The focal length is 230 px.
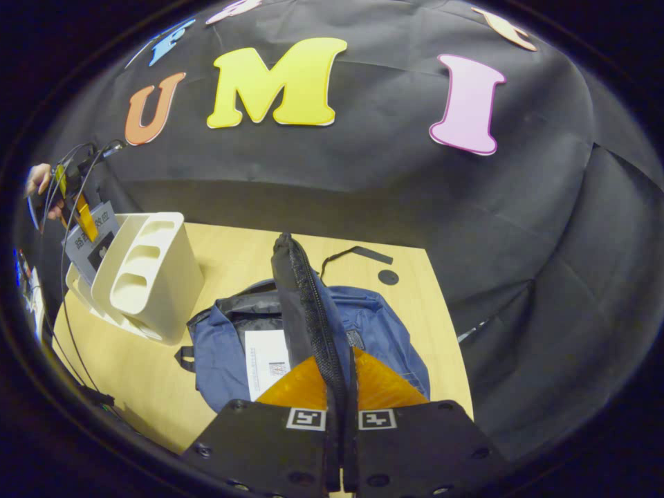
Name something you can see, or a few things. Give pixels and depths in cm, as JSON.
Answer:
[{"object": "blue schoolbag", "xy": [378, 331], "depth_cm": 39.5}, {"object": "white-covered book", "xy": [266, 359], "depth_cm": 33.2}]

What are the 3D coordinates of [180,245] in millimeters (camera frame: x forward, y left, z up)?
(386, 305, 17)

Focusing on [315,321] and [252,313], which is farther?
[252,313]

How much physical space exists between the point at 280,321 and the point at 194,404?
26.5 cm

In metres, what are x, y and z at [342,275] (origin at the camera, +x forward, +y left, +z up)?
(0.573, -0.028, -0.075)

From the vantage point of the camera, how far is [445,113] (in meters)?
0.374

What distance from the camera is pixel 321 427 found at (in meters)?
0.054

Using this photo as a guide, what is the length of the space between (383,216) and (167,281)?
0.545 meters

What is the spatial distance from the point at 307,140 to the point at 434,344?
595mm

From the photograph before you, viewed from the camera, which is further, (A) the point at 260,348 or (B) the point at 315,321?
(A) the point at 260,348

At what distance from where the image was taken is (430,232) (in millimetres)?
615

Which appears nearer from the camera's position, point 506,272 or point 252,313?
point 252,313

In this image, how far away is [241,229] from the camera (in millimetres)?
712

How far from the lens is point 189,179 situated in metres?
0.591

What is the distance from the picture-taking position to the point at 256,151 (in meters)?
0.530

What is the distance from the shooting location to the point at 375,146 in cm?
47.4

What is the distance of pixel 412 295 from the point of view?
0.527 metres

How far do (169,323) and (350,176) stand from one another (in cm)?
54.2
